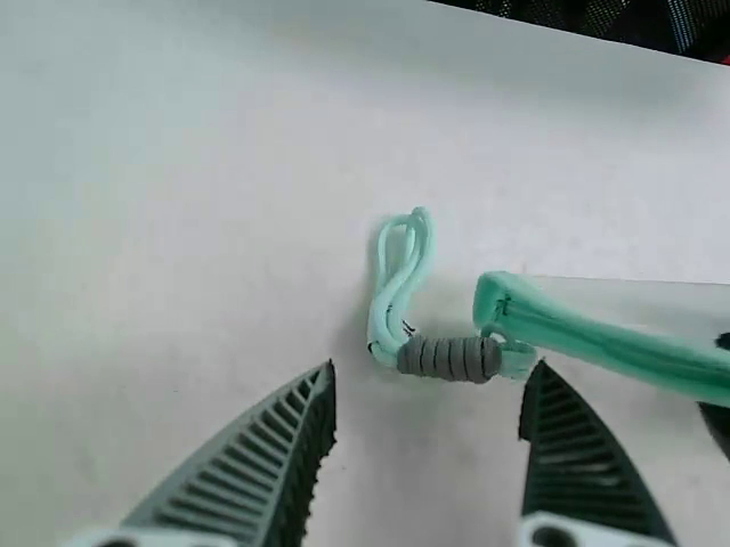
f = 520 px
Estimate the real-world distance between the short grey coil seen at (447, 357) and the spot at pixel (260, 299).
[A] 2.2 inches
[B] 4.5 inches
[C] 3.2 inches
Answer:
[C] 3.2 inches
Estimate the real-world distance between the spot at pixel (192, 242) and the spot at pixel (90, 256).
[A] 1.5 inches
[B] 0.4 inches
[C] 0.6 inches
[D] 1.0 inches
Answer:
[A] 1.5 inches
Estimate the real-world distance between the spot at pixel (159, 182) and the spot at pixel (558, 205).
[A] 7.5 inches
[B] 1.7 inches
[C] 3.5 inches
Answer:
[A] 7.5 inches
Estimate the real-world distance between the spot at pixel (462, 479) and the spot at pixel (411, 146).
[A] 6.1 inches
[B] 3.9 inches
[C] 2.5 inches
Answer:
[A] 6.1 inches
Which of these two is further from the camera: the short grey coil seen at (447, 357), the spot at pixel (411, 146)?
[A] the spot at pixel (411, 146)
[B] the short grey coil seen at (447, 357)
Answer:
[A] the spot at pixel (411, 146)
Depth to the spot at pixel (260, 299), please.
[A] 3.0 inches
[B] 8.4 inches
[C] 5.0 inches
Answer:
[B] 8.4 inches
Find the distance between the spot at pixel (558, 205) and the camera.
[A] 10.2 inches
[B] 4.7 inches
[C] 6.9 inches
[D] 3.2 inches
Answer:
[A] 10.2 inches
